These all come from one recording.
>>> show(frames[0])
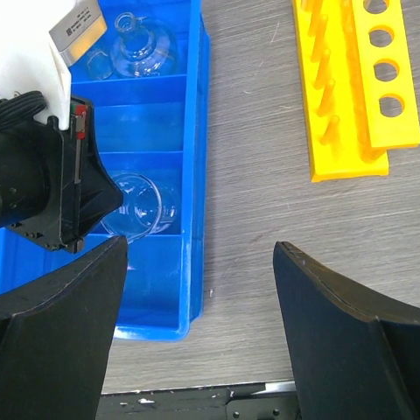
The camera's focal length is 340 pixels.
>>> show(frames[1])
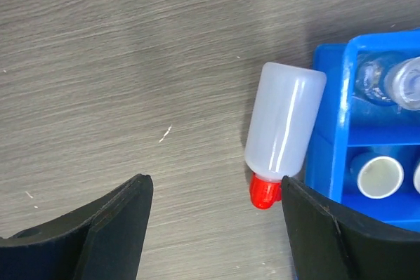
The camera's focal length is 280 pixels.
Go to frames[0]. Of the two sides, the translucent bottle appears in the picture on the left.
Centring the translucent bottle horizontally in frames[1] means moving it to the left.
